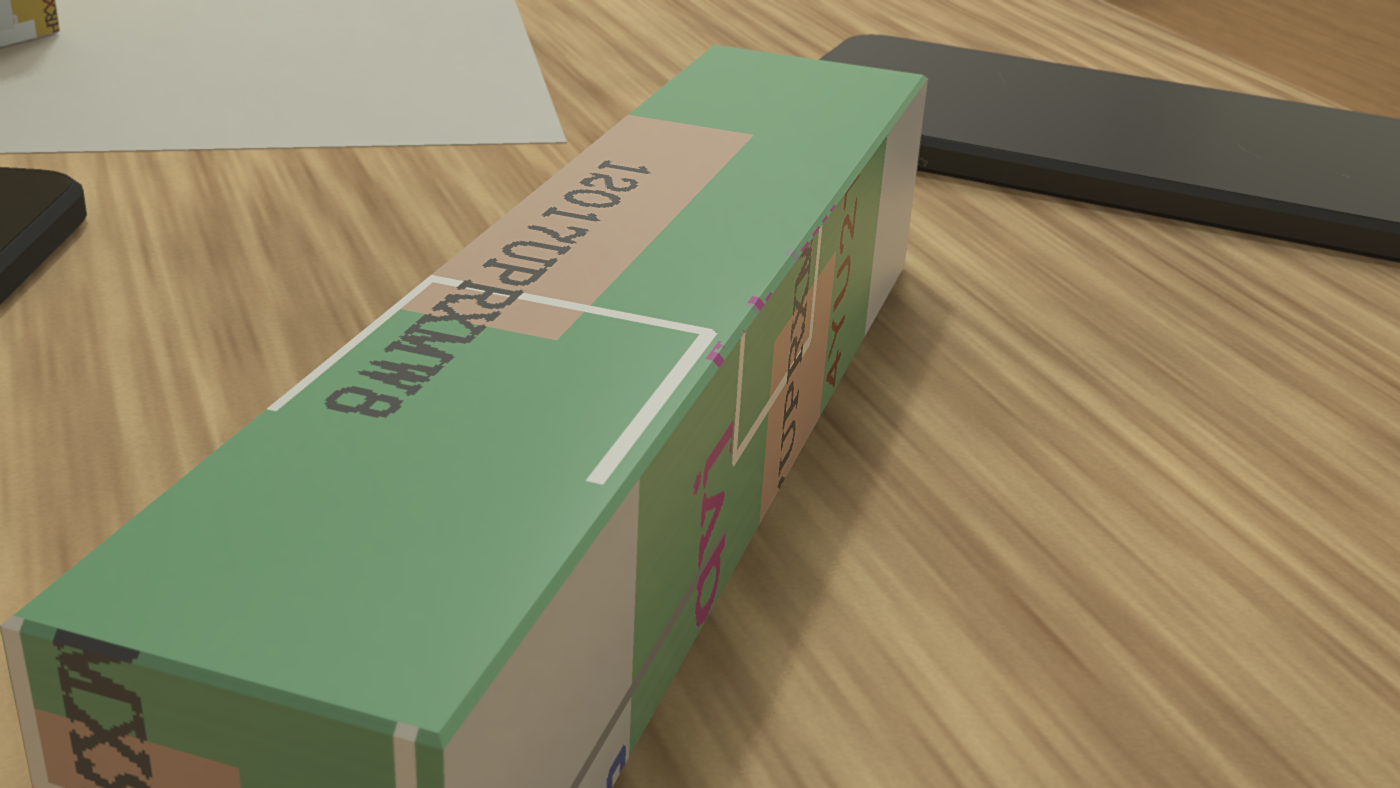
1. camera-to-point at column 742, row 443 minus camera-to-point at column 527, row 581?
by 59 mm
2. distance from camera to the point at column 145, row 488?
It's roughly 220 mm from the lens.
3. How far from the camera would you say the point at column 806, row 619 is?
201 mm, roughly.
